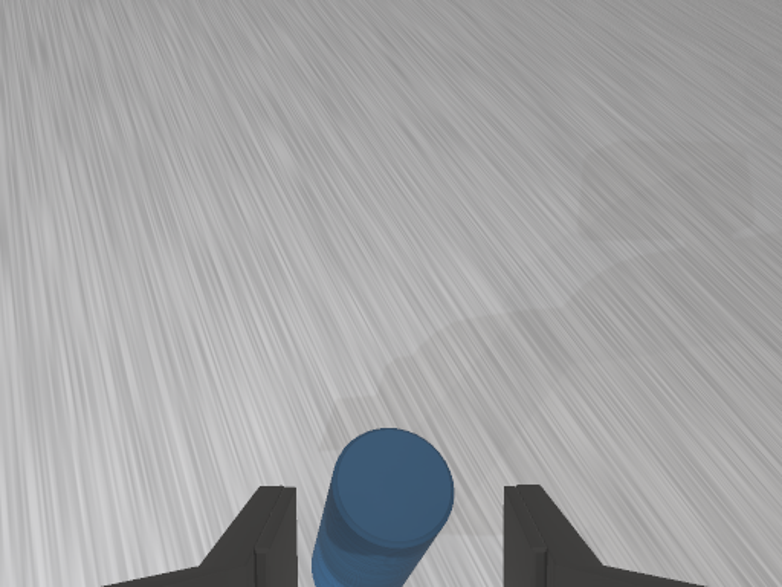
**Which direction, left or right, aligns the end effector with point (x=509, y=17)?**
right

**Is point (x=48, y=213) left or right of the robot hand?**
left

**my fingertips and point (x=477, y=389), less than 7 in apart? Answer yes or no.**
yes

**in my own camera frame should I move up or down so I'm pointing straight at point (x=509, y=17)**
up

**Please estimate how far the cylinder lies ahead of the gripper tips along its pointing axis.**
0.2 in

**How far forward until the jaws are level with point (x=48, y=213)?**
4.5 in

